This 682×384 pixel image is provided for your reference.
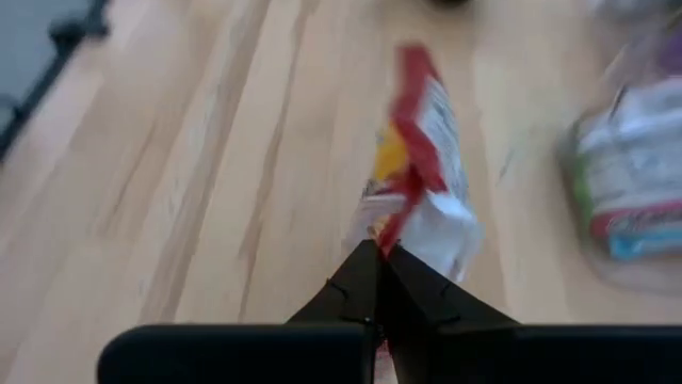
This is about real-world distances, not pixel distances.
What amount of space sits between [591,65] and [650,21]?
10.2cm

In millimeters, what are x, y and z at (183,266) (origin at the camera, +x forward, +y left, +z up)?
(256, 120, -54)

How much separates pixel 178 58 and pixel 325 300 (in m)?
0.381

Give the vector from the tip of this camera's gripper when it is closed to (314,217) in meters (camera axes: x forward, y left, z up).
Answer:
(0.170, 0.034, 0.000)

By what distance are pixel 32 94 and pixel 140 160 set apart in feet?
0.481

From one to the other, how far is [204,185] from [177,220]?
0.036 metres

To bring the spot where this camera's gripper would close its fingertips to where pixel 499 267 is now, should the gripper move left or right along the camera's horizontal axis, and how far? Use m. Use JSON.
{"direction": "right", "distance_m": 0.110}

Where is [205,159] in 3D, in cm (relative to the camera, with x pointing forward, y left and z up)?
(30.3, 12.2, 3.0)

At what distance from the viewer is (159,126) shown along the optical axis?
12.57 inches

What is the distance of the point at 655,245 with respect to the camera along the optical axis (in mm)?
247

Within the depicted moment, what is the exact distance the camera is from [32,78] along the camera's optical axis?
1.130 ft

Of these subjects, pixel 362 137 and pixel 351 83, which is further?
pixel 351 83

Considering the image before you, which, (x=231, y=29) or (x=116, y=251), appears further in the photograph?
(x=231, y=29)

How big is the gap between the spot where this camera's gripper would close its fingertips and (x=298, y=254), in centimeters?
16.3

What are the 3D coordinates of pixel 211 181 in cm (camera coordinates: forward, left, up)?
(29.2, 11.2, 1.0)

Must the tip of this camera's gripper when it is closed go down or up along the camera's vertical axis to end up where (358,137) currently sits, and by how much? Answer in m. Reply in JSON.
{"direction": "up", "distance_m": 0.071}

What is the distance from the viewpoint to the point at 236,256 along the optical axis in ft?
0.857

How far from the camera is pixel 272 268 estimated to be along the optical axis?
0.258 m

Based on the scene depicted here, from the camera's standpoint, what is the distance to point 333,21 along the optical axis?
1.312ft

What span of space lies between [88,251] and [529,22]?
0.510m

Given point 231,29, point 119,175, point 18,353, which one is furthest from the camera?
point 231,29

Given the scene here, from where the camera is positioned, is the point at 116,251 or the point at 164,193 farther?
the point at 164,193

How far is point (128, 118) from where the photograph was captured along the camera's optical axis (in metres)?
0.322

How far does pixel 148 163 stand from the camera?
299 mm

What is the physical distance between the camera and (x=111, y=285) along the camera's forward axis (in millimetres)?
248

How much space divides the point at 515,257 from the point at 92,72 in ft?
1.439

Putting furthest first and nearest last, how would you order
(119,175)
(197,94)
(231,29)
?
(231,29)
(197,94)
(119,175)
